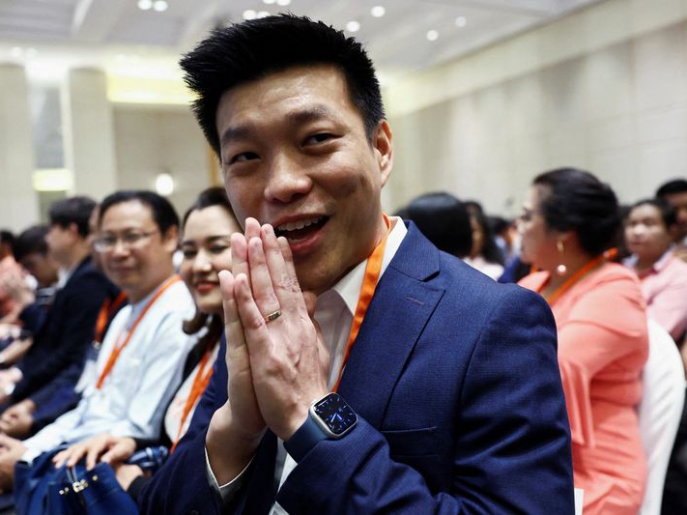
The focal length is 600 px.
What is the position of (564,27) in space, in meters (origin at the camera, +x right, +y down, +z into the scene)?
(3.32, -3.45, 9.11)

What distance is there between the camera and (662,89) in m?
8.08

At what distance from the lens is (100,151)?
9.62m

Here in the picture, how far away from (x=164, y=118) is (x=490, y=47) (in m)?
5.96

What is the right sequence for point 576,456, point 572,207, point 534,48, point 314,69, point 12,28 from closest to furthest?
point 314,69 < point 576,456 < point 572,207 < point 12,28 < point 534,48

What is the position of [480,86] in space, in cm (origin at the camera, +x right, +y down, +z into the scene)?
(241, -301, 1063)

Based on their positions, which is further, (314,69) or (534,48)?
(534,48)

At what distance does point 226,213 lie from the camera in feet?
6.69

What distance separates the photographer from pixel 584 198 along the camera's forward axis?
2182 mm

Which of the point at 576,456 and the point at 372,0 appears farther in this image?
the point at 372,0

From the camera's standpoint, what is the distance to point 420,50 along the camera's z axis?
35.3 ft

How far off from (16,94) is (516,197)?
8.18m

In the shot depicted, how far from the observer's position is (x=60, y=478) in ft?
5.85

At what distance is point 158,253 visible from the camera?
2553mm

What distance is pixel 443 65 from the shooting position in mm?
11277

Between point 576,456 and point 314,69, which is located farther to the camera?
point 576,456

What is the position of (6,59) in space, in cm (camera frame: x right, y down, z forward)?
(-509, -299, 892)

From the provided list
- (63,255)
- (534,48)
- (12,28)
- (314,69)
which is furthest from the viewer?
(534,48)

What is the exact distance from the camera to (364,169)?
3.39ft

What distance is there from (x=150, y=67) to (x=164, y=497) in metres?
10.0

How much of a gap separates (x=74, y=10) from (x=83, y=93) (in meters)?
1.75

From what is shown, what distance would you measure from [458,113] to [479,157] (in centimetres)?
98

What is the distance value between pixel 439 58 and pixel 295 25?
10580 mm
